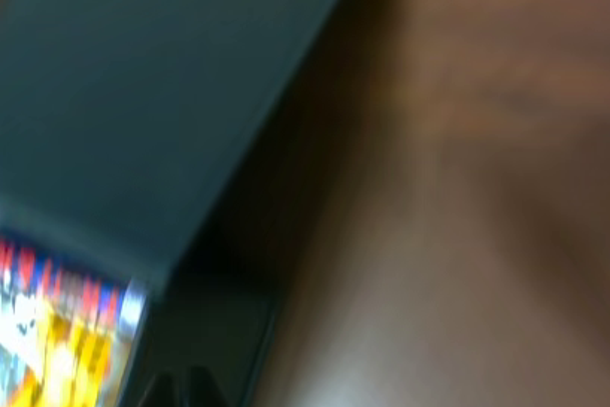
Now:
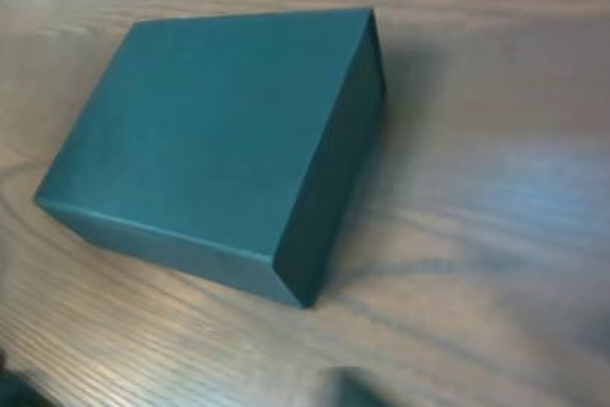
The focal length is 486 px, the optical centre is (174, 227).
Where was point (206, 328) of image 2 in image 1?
out of view
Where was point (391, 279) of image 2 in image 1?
out of view
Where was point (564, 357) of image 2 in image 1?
out of view
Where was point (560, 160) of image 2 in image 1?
out of view
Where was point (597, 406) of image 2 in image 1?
out of view
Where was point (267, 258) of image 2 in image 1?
out of view
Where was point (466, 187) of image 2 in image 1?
out of view
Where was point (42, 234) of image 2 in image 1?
out of view
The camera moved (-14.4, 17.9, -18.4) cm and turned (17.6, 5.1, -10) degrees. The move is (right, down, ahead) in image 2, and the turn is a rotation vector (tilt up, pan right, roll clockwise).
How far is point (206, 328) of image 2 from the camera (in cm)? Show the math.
In image 1: out of view, so can't triangulate
Depth by eye ≈ 34.6 cm
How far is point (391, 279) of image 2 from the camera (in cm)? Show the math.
In image 1: out of view, so can't triangulate
Depth by eye ≈ 30.2 cm
